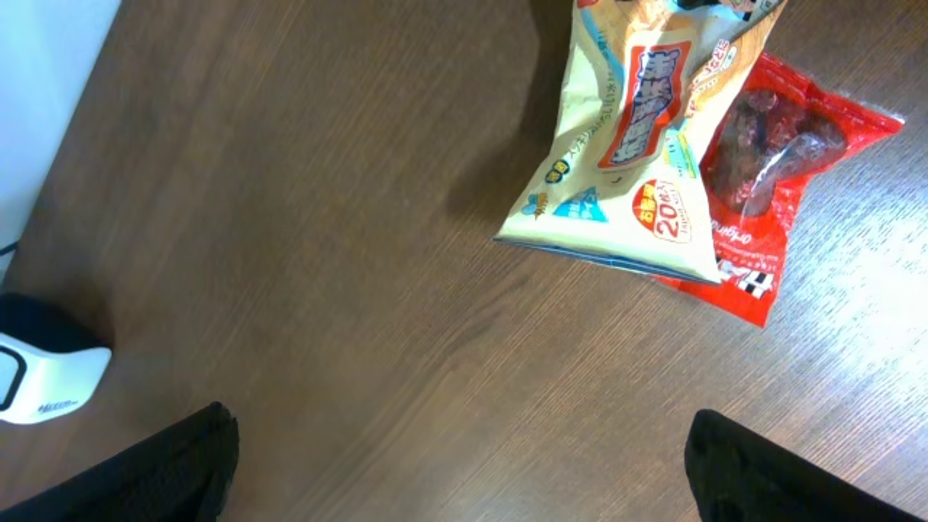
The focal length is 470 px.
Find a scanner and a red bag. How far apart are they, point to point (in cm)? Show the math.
Scanner: at (42, 380), depth: about 41.8 cm
Red bag: at (777, 160), depth: about 28.5 cm
Offset across the image: about 59.3 cm
Depth offset = 41.8 - 28.5 = 13.3 cm
Total distance = sqrt(offset across the image^2 + depth offset^2) = sqrt(59.3^2 + 13.3^2) = 60.8 cm
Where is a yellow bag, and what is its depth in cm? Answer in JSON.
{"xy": [654, 145], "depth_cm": 26.9}
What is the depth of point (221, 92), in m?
0.402
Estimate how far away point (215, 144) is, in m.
0.411
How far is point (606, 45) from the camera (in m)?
0.297
